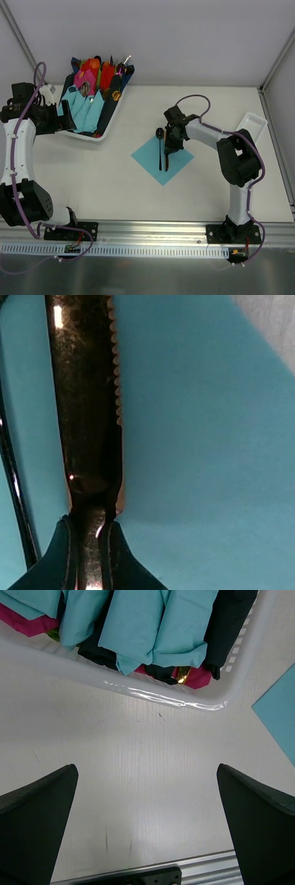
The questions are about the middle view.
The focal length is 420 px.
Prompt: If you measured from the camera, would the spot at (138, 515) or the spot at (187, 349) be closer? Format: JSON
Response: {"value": "spot at (187, 349)"}

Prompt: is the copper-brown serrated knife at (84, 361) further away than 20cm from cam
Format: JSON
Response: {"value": false}

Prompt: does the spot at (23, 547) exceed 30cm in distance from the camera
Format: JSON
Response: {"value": false}

